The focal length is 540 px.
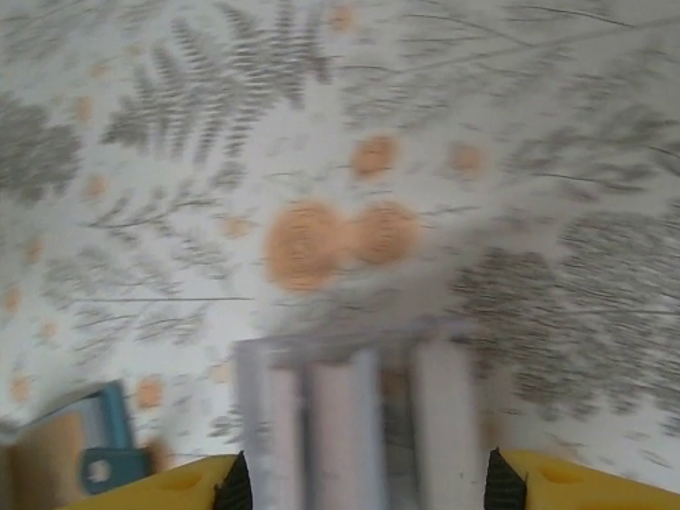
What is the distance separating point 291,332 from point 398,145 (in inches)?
4.09

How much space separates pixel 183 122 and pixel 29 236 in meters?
0.135

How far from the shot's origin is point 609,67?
8.68 inches

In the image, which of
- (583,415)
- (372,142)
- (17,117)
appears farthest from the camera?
(17,117)

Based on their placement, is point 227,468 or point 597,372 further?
point 597,372

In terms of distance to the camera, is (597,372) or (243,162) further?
(243,162)

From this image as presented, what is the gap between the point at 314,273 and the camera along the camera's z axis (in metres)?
0.262

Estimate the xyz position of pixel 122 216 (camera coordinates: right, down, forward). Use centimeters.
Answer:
(-12.9, -2.3, 32.3)

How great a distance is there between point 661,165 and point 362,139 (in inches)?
5.18

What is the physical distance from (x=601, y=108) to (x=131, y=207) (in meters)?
0.255

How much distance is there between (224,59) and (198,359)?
0.169 m

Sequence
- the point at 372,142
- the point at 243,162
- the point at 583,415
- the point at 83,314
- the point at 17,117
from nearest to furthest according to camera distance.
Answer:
the point at 583,415
the point at 372,142
the point at 243,162
the point at 83,314
the point at 17,117

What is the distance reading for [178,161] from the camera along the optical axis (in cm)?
31.1

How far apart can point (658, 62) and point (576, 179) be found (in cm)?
5.7

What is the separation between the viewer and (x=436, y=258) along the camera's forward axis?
23.8 cm

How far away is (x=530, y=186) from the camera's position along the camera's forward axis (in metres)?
0.226

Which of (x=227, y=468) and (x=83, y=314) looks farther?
(x=83, y=314)

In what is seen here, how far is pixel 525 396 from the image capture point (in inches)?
8.33

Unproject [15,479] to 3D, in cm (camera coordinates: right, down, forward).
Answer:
(-18.4, 12.7, 30.3)

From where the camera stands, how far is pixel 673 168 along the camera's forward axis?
203mm

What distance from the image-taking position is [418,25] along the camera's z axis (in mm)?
262

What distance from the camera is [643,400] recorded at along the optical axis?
0.194 metres

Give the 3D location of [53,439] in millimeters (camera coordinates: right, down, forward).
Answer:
(-157, 102, 294)
